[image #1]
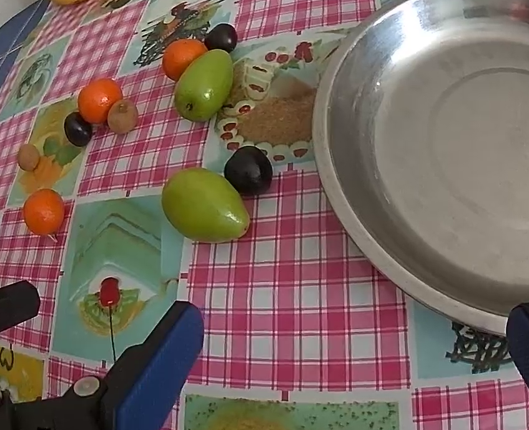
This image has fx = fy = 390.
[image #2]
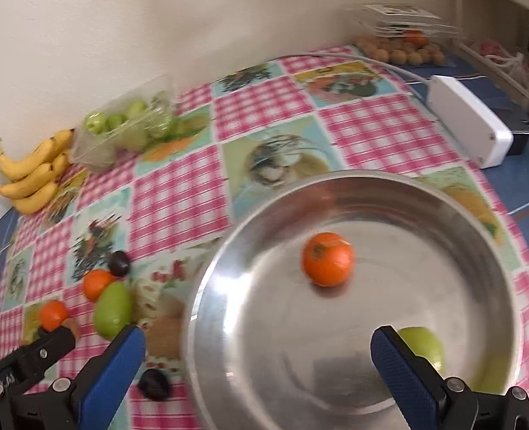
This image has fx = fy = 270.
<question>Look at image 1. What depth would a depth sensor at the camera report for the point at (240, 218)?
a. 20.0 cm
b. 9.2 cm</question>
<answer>a.</answer>
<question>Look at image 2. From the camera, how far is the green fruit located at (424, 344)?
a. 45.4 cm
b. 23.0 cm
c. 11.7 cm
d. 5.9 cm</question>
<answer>c.</answer>
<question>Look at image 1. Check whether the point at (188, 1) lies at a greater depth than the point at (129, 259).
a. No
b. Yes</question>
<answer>b.</answer>
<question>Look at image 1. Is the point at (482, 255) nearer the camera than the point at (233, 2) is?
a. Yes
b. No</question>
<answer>a.</answer>
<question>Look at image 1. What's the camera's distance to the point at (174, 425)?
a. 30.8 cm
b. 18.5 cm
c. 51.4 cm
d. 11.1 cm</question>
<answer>b.</answer>
